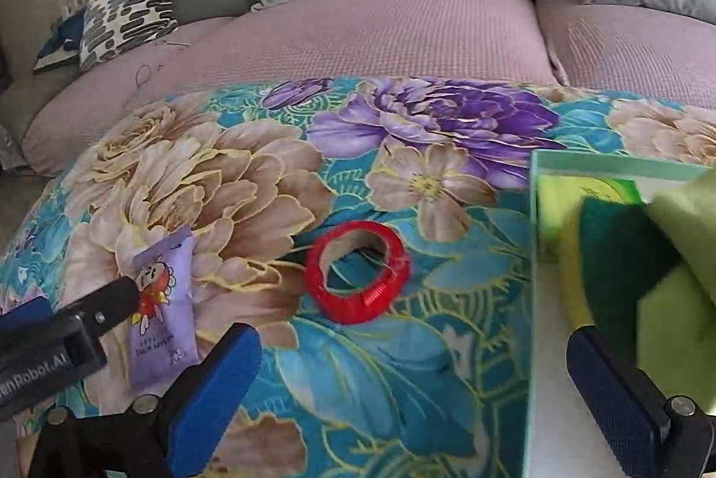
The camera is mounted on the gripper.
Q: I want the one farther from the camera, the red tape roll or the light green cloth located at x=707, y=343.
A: Between the red tape roll and the light green cloth located at x=707, y=343, the greater distance from the camera belongs to the red tape roll.
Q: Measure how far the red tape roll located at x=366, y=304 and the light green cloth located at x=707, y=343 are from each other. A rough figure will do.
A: Straight-line distance, the red tape roll located at x=366, y=304 to the light green cloth located at x=707, y=343: 151 mm.
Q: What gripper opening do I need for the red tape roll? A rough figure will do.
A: To grasp the red tape roll, the gripper must open about 52 mm.
